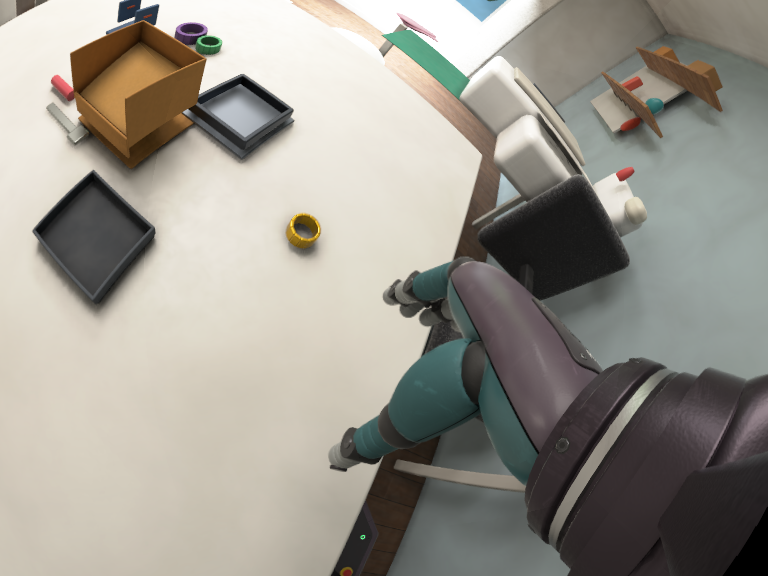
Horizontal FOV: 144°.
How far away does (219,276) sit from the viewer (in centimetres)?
36.8

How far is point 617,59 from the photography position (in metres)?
1.982

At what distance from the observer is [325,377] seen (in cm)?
41.0

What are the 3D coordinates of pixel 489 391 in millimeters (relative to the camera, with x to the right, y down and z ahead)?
(31, 30, 82)

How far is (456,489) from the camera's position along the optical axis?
112.5cm

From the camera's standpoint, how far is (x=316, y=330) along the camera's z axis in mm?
426

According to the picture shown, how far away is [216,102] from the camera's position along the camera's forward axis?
0.427m

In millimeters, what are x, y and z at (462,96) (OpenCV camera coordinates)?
(309, -755, 1015)

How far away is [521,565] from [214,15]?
1916 mm

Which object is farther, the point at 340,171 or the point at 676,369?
the point at 676,369

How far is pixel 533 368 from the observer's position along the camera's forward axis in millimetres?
75

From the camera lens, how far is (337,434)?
389 millimetres

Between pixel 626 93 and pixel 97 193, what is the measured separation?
97.48 inches

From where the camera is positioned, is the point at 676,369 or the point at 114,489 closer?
the point at 114,489

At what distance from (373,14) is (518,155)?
134.36 inches

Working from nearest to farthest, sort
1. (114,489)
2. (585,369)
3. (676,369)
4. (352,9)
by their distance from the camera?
(585,369) → (114,489) → (676,369) → (352,9)

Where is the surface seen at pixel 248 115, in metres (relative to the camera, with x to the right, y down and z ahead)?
(-0.248, -0.315, 0.459)

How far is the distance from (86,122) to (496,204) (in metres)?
2.819

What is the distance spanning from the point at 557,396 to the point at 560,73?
3.953 meters

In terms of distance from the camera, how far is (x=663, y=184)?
3.493ft

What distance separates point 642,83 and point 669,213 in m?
1.305

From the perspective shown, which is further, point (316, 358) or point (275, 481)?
point (316, 358)

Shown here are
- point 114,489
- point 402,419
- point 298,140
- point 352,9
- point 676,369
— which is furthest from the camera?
point 352,9
